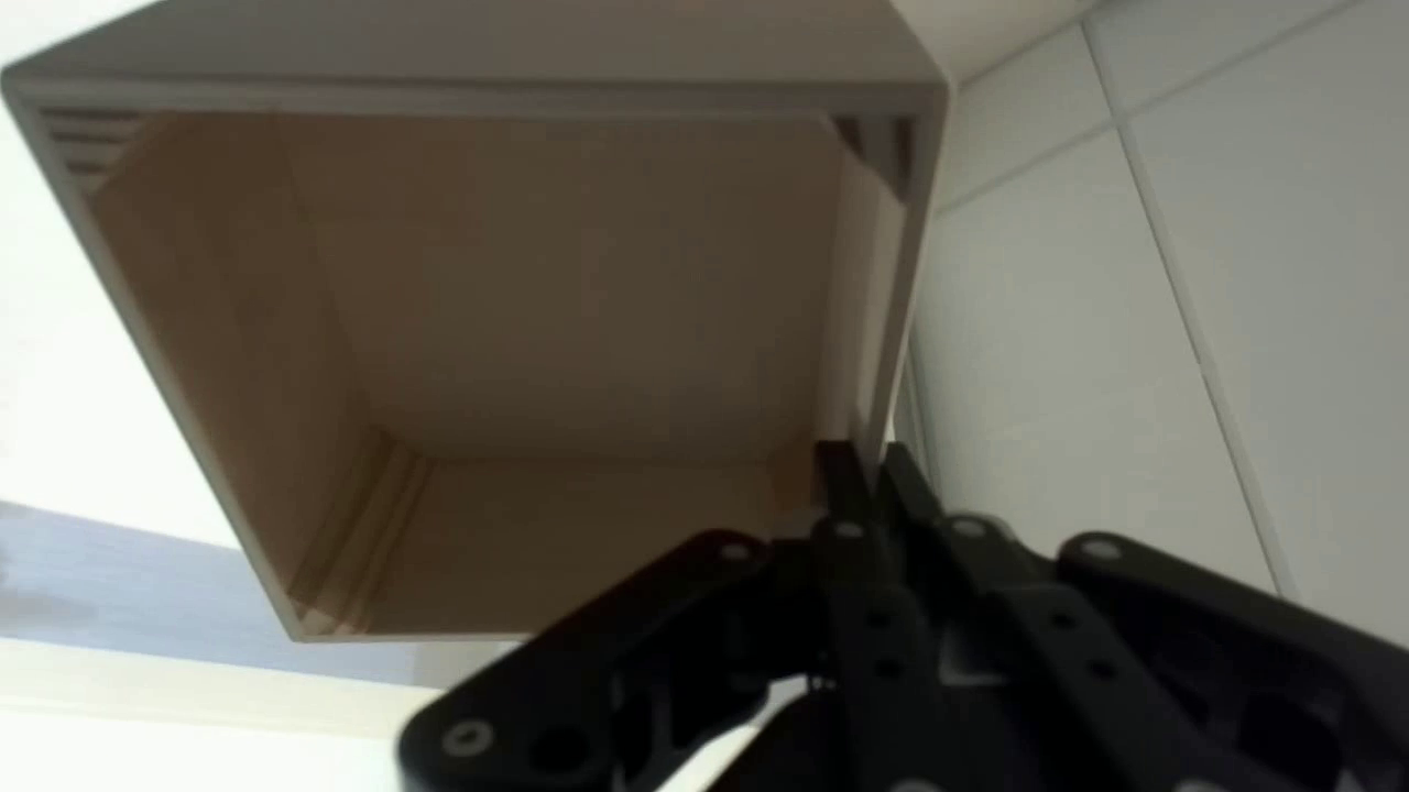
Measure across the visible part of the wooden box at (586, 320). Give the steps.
Physical size ≈ 13.1 cm
Edge pixels: (123, 320), (907, 320)
Size in the image = 907 − 123 = 784 px
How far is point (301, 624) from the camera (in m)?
0.180
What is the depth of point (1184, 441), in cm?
137.5
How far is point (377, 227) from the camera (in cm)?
19.5
